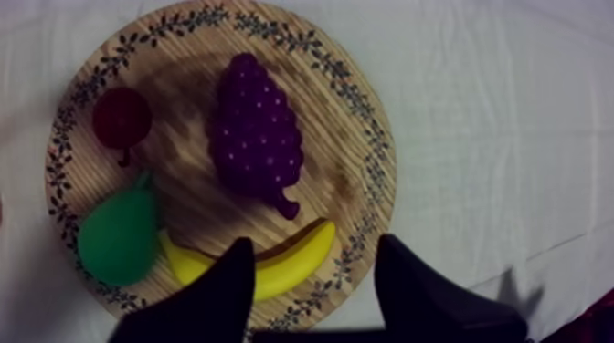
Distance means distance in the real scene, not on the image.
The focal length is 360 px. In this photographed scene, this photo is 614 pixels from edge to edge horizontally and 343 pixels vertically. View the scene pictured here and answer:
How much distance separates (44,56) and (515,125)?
53.4 centimetres

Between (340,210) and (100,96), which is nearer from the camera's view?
(100,96)

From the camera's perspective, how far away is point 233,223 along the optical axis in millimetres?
309

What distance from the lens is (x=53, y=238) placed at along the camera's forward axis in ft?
0.873

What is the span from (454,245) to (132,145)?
13.58 inches

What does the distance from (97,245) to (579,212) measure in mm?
641

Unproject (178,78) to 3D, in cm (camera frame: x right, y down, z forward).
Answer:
(-11.2, -8.3, 28.7)

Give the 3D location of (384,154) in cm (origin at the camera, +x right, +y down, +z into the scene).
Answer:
(7.3, -1.8, 33.0)

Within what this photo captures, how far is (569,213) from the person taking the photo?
438 mm

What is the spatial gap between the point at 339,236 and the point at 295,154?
0.100m

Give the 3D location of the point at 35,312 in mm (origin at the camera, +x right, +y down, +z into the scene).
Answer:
(-278, 142, 260)

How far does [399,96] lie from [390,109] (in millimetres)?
18

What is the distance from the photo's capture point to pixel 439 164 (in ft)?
1.185

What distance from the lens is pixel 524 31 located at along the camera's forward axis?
391 mm

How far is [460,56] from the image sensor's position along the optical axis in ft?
1.188

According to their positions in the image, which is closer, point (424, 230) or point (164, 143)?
point (164, 143)

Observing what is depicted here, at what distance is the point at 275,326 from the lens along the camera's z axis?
31.6 centimetres

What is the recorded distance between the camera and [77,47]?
26.0 centimetres

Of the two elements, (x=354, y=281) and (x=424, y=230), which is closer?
(x=354, y=281)

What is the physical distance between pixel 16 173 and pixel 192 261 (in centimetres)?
19.6

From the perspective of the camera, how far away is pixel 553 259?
43.4 centimetres
